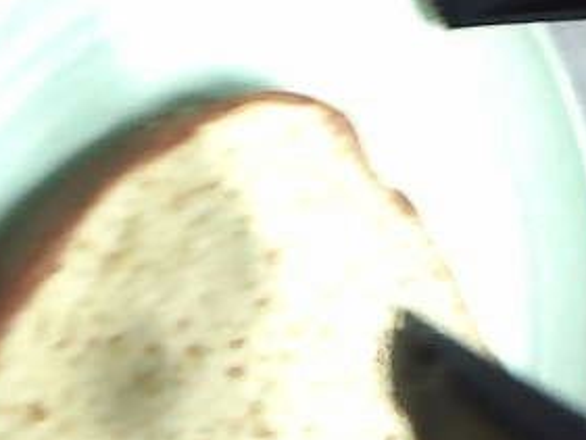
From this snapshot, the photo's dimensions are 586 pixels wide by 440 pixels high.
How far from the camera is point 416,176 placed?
199 mm

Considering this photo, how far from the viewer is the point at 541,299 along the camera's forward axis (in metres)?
0.220

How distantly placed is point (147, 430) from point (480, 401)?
45mm

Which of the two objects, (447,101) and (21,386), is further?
(447,101)

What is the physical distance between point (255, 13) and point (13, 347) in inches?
2.79

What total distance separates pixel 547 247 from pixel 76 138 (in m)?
0.121

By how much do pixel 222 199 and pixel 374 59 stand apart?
58 millimetres

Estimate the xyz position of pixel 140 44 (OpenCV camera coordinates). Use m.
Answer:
(-0.023, -0.027, 0.141)

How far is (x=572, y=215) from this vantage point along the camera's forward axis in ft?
0.714

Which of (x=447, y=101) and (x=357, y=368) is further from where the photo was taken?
(x=447, y=101)

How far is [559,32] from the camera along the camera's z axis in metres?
0.401

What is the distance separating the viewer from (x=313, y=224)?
0.147m

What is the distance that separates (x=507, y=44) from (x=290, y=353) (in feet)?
0.297

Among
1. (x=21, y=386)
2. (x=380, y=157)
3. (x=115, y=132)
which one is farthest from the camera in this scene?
(x=380, y=157)

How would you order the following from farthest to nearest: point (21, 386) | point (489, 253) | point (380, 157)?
point (489, 253), point (380, 157), point (21, 386)

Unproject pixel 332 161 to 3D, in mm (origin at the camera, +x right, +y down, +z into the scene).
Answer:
(6, -9, 151)

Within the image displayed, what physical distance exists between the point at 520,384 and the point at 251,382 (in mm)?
42

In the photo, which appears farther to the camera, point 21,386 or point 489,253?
point 489,253

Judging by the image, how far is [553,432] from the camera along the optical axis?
100 millimetres

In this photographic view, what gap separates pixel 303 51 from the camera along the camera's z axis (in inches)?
6.70

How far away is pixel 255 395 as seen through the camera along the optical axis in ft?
0.457

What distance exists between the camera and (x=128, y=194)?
0.130 meters

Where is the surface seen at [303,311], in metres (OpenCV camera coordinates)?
(0.001, 0.014, 0.145)
